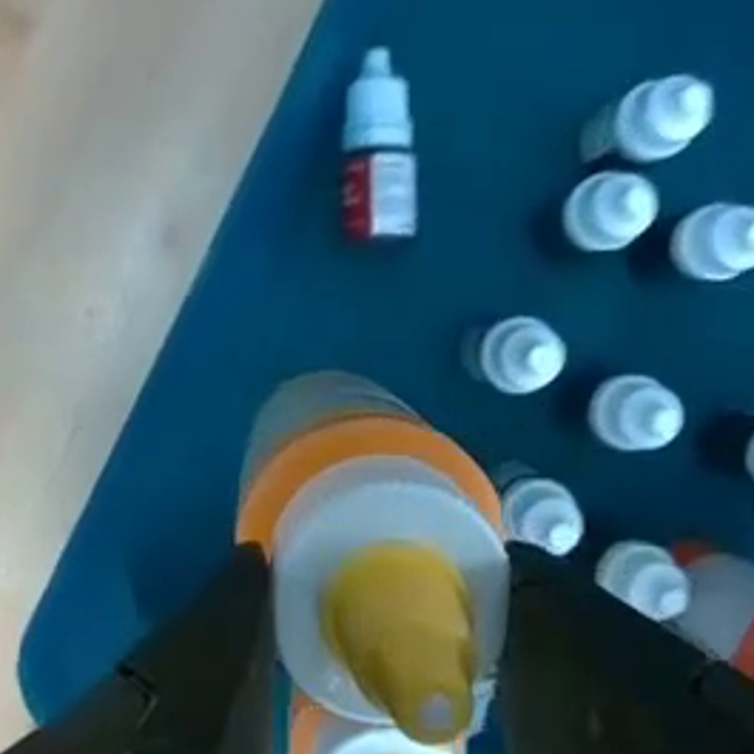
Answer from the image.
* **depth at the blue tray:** 241 millimetres.
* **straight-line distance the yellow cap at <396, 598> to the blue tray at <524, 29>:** 197 millimetres.
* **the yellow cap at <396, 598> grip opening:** 15 millimetres.
